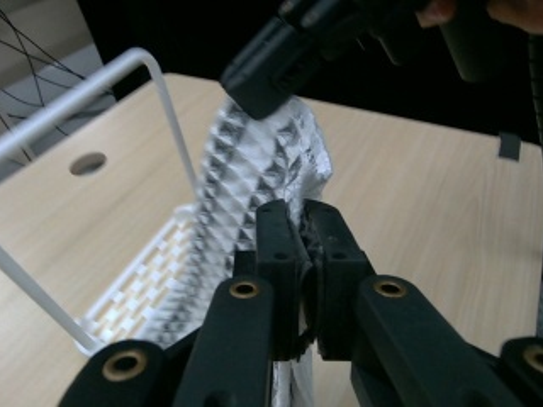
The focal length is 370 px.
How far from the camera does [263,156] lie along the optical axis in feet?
0.557

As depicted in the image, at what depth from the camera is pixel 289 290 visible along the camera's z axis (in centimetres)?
7.9

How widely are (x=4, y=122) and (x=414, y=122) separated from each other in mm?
1617

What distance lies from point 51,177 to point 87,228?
0.126 m

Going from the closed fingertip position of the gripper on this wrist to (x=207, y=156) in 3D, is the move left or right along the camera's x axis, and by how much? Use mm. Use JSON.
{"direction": "left", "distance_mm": 39}

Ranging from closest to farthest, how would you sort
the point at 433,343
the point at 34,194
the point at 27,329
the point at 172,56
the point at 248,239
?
the point at 433,343 → the point at 248,239 → the point at 27,329 → the point at 34,194 → the point at 172,56

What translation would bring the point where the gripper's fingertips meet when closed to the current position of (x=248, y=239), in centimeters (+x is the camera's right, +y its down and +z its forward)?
(-1.9, 1.1, 7.0)

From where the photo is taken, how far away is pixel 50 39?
149.8 cm

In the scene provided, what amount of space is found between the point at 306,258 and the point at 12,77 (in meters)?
1.779

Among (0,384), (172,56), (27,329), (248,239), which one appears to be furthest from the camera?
(172,56)

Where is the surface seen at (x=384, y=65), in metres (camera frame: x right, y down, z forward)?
(0.281, -0.345, 0.921)

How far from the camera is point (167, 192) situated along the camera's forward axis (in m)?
0.430

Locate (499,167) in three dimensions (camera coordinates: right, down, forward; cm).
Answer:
(24.8, -4.0, 40.3)

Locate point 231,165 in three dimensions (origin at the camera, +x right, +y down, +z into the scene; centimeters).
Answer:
(-1.9, -1.8, 17.6)

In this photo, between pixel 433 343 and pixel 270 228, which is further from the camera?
pixel 270 228

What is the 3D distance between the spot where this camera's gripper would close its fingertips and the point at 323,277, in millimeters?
36

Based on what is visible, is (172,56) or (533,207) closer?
(533,207)

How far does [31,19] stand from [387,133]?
1.574 m

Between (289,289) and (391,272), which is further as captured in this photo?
(391,272)

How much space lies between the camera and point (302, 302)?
83 mm

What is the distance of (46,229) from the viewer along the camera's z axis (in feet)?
1.329

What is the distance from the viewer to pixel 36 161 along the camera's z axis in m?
0.502

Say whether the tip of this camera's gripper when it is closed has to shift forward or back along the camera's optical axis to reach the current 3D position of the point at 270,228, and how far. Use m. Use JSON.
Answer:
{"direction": "back", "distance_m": 0.021}

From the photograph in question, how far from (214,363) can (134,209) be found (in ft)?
1.285

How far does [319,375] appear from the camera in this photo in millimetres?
270

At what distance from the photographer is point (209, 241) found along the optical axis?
0.196 metres

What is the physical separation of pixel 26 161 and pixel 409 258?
174.8cm
